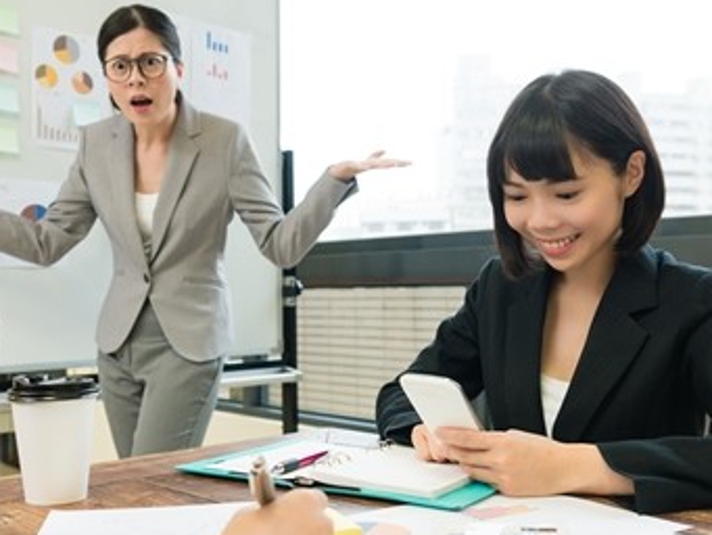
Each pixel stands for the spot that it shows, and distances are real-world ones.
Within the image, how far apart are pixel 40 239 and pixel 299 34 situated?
1726 millimetres

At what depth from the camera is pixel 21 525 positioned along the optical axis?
0.90 metres

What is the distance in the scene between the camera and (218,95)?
271 cm

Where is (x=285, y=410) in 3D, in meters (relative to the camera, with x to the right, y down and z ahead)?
(-0.24, 0.48, 2.80)

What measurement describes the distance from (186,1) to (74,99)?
0.54 m

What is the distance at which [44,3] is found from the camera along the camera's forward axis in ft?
7.48

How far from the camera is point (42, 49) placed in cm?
227

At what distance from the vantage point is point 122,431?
84.3 inches

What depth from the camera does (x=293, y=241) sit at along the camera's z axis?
2097mm

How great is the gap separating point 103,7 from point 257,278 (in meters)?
0.95

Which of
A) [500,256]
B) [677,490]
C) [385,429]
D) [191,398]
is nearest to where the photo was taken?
[677,490]

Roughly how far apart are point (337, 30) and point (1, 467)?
2119 millimetres

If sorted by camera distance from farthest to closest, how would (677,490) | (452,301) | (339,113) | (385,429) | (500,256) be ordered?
(339,113), (452,301), (500,256), (385,429), (677,490)

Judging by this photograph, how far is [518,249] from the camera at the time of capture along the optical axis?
152 centimetres

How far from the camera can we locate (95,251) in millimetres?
2393

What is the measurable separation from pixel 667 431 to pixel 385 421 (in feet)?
1.45

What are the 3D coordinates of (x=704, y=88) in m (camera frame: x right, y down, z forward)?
(0.92, -0.47, 2.24)

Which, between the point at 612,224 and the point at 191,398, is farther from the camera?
the point at 191,398

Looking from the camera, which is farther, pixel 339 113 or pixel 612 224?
pixel 339 113

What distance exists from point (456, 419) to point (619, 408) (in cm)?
30

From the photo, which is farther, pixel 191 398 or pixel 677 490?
pixel 191 398

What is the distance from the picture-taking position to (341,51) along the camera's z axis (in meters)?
3.30

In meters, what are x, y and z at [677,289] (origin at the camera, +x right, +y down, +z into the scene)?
(0.50, 0.03, 1.30)
